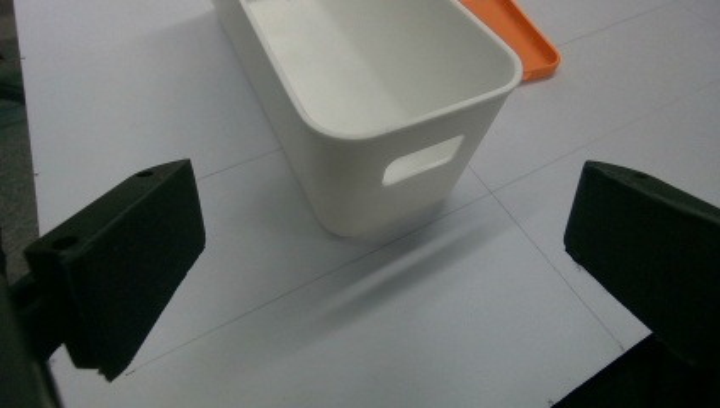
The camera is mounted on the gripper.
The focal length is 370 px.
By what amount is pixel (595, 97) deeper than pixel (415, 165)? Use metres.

About 0.046 meters further away.

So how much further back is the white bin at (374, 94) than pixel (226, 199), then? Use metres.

The white bin at (374, 94) is farther by 0.050 meters.

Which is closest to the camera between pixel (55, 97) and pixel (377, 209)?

The nearer one is pixel (377, 209).

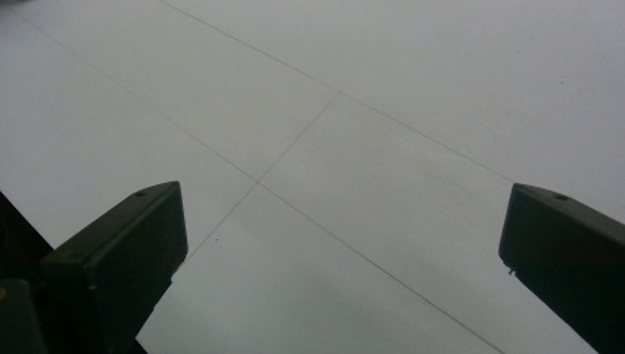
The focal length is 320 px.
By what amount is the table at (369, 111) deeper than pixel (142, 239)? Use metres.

About 0.160 meters further away.

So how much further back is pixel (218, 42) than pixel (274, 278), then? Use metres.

Pixel (218, 42) is farther by 0.094 meters.

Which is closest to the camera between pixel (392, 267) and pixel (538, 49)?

The nearer one is pixel (392, 267).

